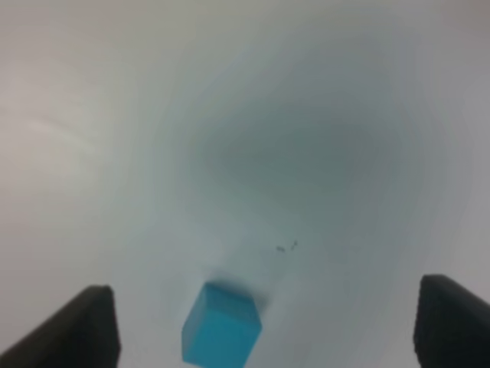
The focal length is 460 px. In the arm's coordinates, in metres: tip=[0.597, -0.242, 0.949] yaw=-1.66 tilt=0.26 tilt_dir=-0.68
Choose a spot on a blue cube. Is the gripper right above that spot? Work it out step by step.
Blue cube: at (222, 326)
Spot straight below the gripper: (206, 181)
Gap right in the image ≈ 0.006 m
Gap up in the image ≈ -0.089 m
Image right, in the arm's axes = (cos(yaw), sin(yaw)) = (cos(-1.66), sin(-1.66)) = (-0.089, -0.996)
Image up, in the arm's axes = (-sin(yaw), cos(yaw)) = (0.996, -0.089)
Move = gap right × image right + gap up × image up = 0.006 × (-0.089, -0.996) + (-0.089) × (0.996, -0.089) = (-0.089, 0.002) m
New position = tip + move = (0.597, -0.242) + (-0.089, 0.002) = (0.508, -0.240) m
Length of the move = √((-0.089)² + 0.002²) = 0.089 m
Lined up (within 0.02 m)? 0.089 ≥ 0.02, so no
